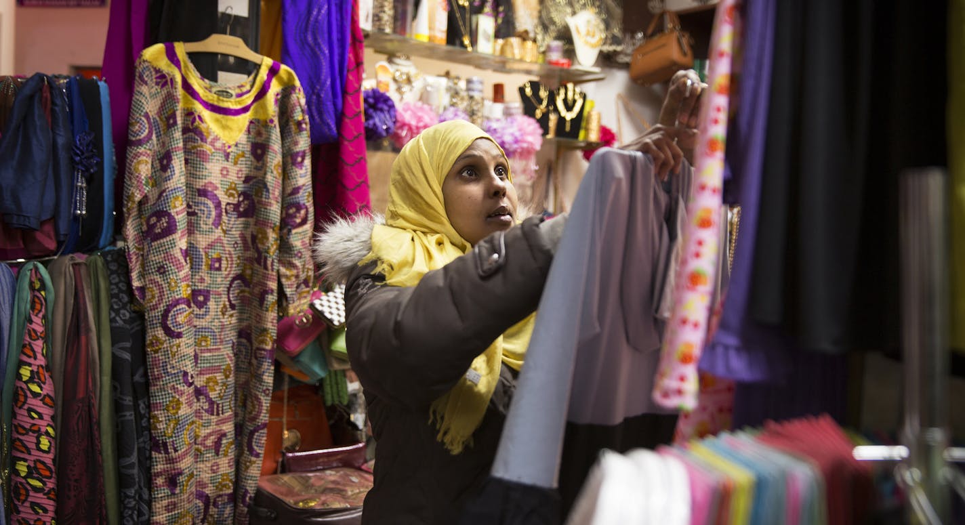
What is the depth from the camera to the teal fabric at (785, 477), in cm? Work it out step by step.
Edges: (725, 434), (825, 524)
Physical span across the line of sight ≈ 12.1 cm
Span in the image = sqrt((825 - 725)^2 + (524 - 434)^2) = 135 px
Focal length ≈ 780 px
Depth = focal length * physical span / span in the image = 780 * 12.1 / 135 = 69.9 cm
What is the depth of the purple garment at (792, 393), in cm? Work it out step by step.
Edges: (734, 393), (849, 387)
Physical span across the line of sight ≈ 13.1 cm
Span in the image = sqrt((849 - 734)^2 + (393 - 387)^2) = 115 px
Depth = focal length * physical span / span in the image = 780 * 13.1 / 115 = 88.9 cm
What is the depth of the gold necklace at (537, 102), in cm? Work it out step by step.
Edges: (536, 81), (536, 119)
Physical span across the line of sight ≈ 17.7 cm
Span in the image = 119 - 81 = 38 px
Depth = focal length * physical span / span in the image = 780 * 17.7 / 38 = 363.3 cm
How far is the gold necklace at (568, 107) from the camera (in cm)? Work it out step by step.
Edges: (569, 83), (569, 138)
Physical span across the line of sight ≈ 26.3 cm
Span in the image = 138 - 83 = 55 px
Depth = focal length * physical span / span in the image = 780 * 26.3 / 55 = 373.0 cm
